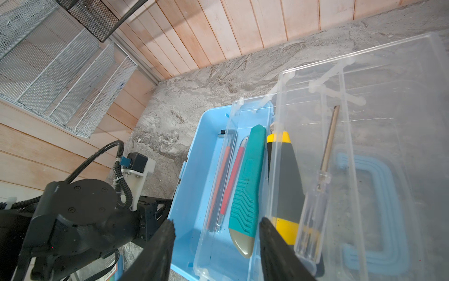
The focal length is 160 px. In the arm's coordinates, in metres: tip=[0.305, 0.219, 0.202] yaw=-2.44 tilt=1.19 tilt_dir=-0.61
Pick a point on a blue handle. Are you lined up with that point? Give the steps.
Blue handle: at (390, 211)
Spot straight below the gripper: (283, 247)
Error right in the picture ≈ 0.129 m
Error up in the picture ≈ 0.029 m
Picture right, in the arm's axes = (cos(yaw), sin(yaw)) = (cos(-2.44), sin(-2.44)) = (-0.764, -0.645)
Picture up, in the arm's axes = (-sin(yaw), cos(yaw)) = (0.645, -0.764)
Move = error right × picture right + error up × picture up = 0.129 × (-0.764, -0.645) + 0.029 × (0.645, -0.764) = (-0.080, -0.105) m
Target = tip + move = (0.305, 0.219) + (-0.080, -0.105) = (0.225, 0.114) m
Distance to move = √((-0.080)² + (-0.105)²) = 0.132 m
Lined up (within 0.02 m)? 0.132 ≥ 0.02, so no
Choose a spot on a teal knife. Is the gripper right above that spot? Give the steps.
Teal knife: at (248, 185)
Spot straight below the gripper: (283, 247)
Error right in the picture ≈ -0.008 m
Error up in the picture ≈ 0.057 m
Picture right, in the arm's axes = (cos(yaw), sin(yaw)) = (cos(-2.44), sin(-2.44)) = (-0.764, -0.645)
Picture up, in the arm's axes = (-sin(yaw), cos(yaw)) = (0.645, -0.764)
Move = error right × picture right + error up × picture up = -0.008 × (-0.764, -0.645) + 0.057 × (0.645, -0.764) = (0.043, -0.038) m
Target = tip + move = (0.305, 0.219) + (0.043, -0.038) = (0.348, 0.181) m
Distance to move = √(0.043² + (-0.038)²) = 0.057 m
Lined up (within 0.02 m)? 0.057 ≥ 0.02, so no
